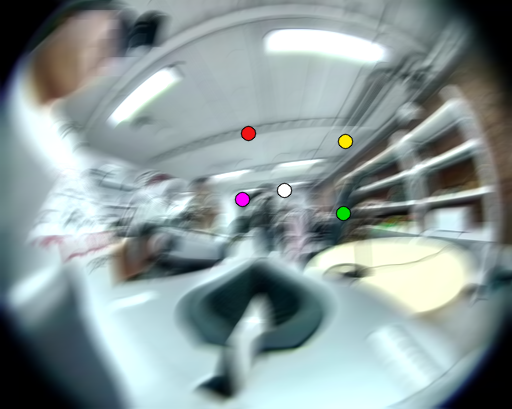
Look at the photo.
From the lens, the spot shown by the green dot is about 0.50m away.
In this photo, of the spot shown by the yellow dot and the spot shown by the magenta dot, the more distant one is the spot shown by the magenta dot.
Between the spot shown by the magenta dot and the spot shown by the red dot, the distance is 3.75m.
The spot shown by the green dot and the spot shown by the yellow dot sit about 3.49m from each other.
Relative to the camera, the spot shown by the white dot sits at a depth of 5.05m.
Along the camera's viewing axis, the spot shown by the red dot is 2.26m out.
